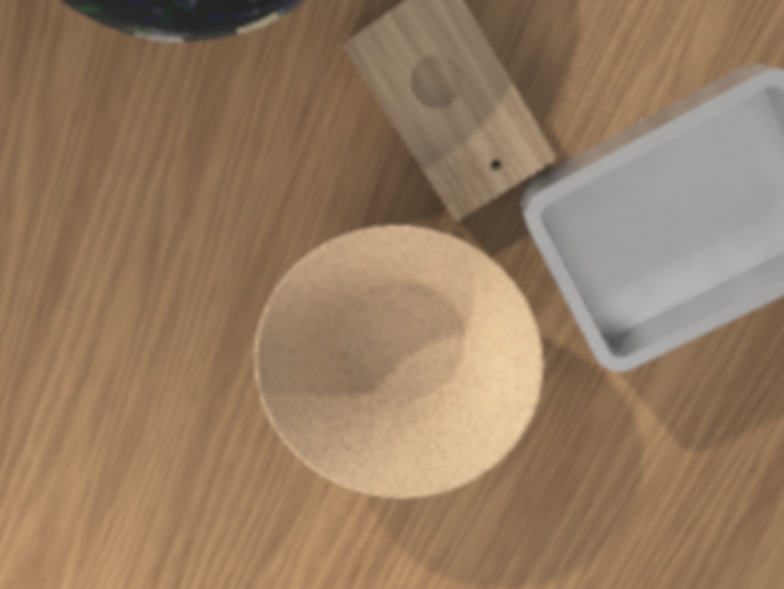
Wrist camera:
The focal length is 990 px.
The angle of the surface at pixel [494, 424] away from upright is 39°.
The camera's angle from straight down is 16°.
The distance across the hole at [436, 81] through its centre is 0.9 inches.
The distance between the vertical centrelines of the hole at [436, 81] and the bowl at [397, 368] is 4.7 inches.
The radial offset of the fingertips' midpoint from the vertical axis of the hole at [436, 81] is 1.1 inches.
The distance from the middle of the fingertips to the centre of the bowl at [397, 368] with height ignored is 3.7 inches.
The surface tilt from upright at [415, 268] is 42°.
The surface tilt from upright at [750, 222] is 90°.
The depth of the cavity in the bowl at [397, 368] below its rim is 1.5 inches.
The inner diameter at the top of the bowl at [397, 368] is 4.9 inches.
